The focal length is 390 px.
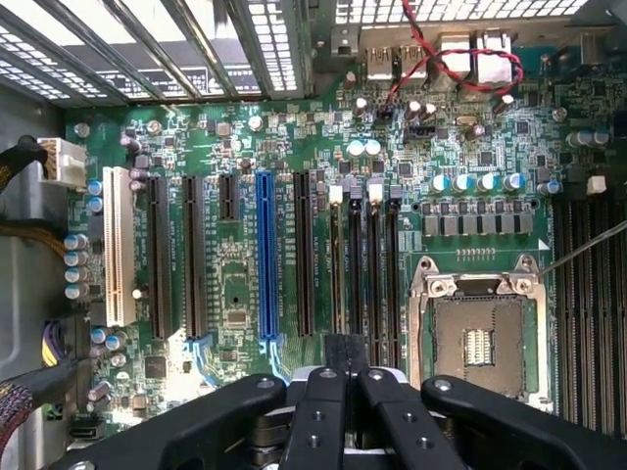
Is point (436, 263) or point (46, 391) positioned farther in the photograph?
point (436, 263)

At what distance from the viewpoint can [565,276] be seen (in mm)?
214

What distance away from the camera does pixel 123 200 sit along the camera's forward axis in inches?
8.28

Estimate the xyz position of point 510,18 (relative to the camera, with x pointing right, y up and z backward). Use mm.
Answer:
(93, 104, -179)

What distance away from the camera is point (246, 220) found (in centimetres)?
22.0

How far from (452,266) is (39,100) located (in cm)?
24.6

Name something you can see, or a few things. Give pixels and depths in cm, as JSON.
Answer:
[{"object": "CPU socket", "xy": [481, 338], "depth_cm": 21.5}]

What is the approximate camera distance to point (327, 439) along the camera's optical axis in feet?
0.254

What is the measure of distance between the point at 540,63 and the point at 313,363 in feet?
0.693

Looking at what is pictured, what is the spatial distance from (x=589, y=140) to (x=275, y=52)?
0.576 feet

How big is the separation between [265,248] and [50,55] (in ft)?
0.427

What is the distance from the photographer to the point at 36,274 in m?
0.206

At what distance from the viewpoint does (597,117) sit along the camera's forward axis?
0.708ft

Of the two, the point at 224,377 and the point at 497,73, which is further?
the point at 224,377

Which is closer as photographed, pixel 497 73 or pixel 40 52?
pixel 40 52

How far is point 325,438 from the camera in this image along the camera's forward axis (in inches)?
3.06

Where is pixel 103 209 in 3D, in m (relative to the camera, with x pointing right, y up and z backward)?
(-0.117, 0.017, -0.214)

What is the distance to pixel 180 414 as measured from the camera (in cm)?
8.8
